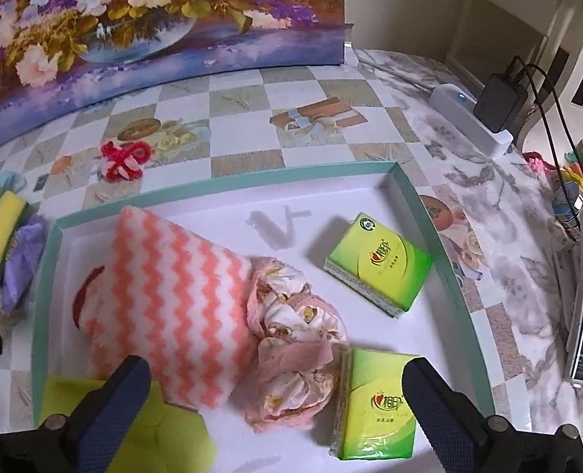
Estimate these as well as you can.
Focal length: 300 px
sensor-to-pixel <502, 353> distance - 18.1 cm.
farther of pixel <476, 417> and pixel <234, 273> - Pixel <234, 273>.
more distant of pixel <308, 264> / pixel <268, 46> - Pixel <268, 46>.
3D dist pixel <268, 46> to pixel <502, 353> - 42.9 cm.
